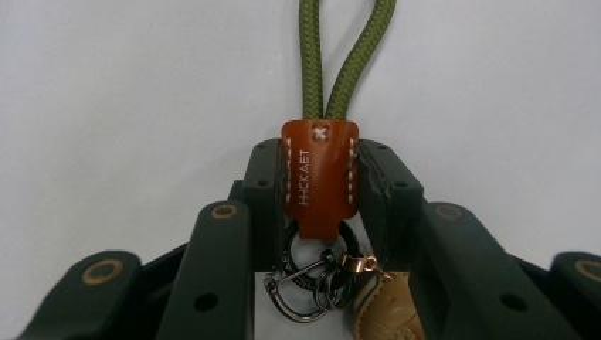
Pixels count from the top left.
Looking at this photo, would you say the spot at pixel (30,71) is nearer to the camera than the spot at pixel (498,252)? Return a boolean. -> False
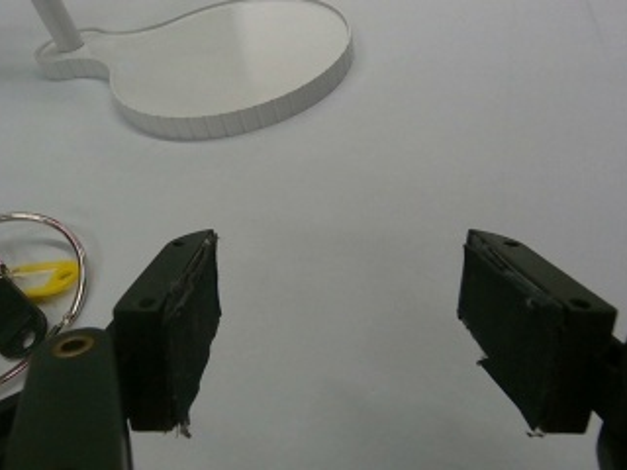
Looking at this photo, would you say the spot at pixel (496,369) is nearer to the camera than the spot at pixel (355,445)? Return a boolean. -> True
